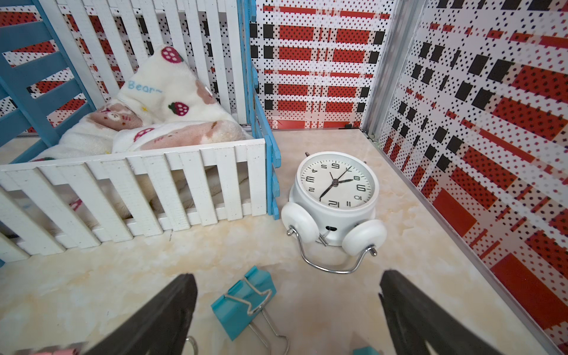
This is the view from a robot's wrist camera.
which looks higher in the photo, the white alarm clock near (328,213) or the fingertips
The white alarm clock near (328,213).

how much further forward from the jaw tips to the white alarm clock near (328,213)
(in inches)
4.4

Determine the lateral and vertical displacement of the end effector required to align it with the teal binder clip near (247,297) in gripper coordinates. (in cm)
left: 3.4 / down: 7.7

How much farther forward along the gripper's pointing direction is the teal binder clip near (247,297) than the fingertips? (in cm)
4.6

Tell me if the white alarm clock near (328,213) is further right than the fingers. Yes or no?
Yes.

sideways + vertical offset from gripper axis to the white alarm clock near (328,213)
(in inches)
right: 1.8 / down: 1.7

